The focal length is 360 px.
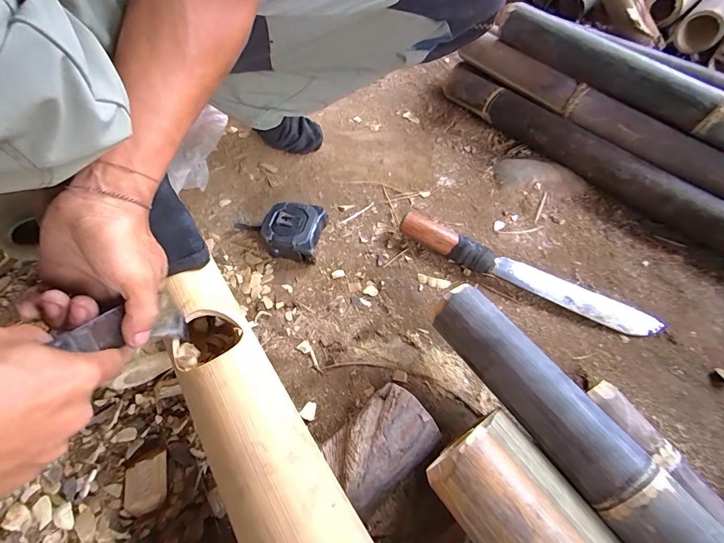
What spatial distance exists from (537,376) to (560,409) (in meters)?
0.030

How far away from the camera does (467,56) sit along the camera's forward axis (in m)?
0.675

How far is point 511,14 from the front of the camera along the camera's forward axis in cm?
59.6

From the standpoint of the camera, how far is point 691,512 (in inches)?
10.18

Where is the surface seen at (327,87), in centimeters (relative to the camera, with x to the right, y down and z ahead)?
(-5.5, -29.1, 56.9)

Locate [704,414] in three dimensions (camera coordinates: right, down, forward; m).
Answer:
(0.368, 0.154, 0.386)

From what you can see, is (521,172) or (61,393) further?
(521,172)

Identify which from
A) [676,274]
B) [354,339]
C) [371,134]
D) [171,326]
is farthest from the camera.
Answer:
[371,134]

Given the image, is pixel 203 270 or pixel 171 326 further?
pixel 203 270

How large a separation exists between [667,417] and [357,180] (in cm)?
50.5

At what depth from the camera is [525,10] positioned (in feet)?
1.915

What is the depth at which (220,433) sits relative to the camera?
0.273m

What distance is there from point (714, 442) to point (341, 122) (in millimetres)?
689

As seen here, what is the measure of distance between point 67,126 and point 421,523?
0.403 meters

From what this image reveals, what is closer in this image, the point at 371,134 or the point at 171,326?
the point at 171,326

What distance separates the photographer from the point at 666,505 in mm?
259

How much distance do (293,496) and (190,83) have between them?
0.307 metres

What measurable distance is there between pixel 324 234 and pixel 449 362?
24.8 centimetres

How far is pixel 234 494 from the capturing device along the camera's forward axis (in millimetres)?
251

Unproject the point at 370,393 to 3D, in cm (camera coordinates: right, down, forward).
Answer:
(1.0, 13.8, 40.8)

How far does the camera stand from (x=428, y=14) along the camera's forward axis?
1.370ft

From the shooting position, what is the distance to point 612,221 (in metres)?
0.562

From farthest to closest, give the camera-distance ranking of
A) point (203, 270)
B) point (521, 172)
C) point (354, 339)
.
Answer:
point (521, 172) → point (354, 339) → point (203, 270)
